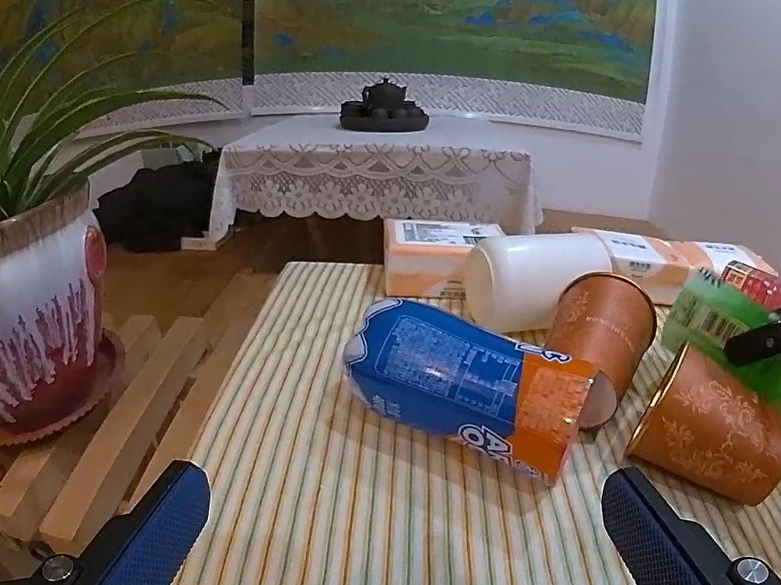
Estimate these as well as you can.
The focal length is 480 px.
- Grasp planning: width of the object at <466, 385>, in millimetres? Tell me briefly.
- About 56 millimetres, judging by the image.
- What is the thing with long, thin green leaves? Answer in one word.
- plant
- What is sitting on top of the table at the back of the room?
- a dark teapot on a tray
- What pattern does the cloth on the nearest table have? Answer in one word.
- striped
